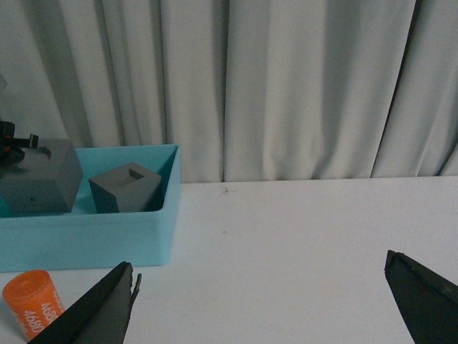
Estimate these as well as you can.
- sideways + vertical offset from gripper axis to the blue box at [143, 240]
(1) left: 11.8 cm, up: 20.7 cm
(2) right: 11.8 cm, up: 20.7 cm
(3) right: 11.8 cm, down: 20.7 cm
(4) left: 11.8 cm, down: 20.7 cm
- (4) left: 11.8 cm, down: 20.7 cm
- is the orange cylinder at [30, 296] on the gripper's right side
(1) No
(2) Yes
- (1) No
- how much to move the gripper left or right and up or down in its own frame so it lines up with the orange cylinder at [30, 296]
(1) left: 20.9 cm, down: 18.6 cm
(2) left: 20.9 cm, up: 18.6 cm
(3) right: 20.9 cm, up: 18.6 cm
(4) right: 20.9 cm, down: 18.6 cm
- (1) left: 20.9 cm, down: 18.6 cm
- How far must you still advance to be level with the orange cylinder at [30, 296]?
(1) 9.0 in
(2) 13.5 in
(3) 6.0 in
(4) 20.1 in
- (3) 6.0 in
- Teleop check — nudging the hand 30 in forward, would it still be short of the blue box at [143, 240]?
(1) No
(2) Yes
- (1) No
